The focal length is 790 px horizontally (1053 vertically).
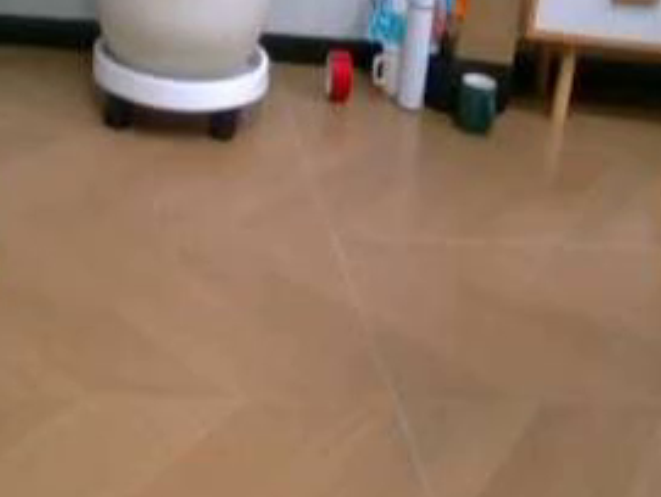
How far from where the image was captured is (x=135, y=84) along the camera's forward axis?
5.270 ft

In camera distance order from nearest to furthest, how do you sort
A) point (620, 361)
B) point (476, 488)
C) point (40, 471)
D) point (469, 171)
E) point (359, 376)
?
point (40, 471)
point (476, 488)
point (359, 376)
point (620, 361)
point (469, 171)

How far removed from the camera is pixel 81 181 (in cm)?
145.9

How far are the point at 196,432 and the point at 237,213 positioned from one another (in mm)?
524

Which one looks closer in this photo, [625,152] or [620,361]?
[620,361]

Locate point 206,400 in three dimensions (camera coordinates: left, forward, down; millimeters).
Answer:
(163, 1025, 148)

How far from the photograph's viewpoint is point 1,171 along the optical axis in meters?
1.449

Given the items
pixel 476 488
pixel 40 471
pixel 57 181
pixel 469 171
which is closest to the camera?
pixel 40 471

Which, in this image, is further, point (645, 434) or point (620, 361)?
point (620, 361)

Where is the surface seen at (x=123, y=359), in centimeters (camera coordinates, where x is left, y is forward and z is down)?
(28.4, 106.3, 11.3)

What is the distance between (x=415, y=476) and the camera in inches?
38.79

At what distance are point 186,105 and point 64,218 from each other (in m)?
0.370

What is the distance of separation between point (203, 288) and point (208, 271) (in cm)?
4.2

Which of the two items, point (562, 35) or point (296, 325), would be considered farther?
point (562, 35)

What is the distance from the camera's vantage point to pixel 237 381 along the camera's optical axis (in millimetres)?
1066

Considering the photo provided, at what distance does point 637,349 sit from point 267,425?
0.625 m

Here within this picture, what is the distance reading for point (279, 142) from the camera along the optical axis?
5.693 feet

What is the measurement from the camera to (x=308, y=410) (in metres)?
1.049

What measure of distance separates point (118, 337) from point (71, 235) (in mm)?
267

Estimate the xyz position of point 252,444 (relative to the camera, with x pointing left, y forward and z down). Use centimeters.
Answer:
(9.8, 98.0, 18.0)

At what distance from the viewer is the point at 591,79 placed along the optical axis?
7.896ft

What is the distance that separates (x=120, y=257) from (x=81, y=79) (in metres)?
0.755

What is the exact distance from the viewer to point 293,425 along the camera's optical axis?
3.348ft
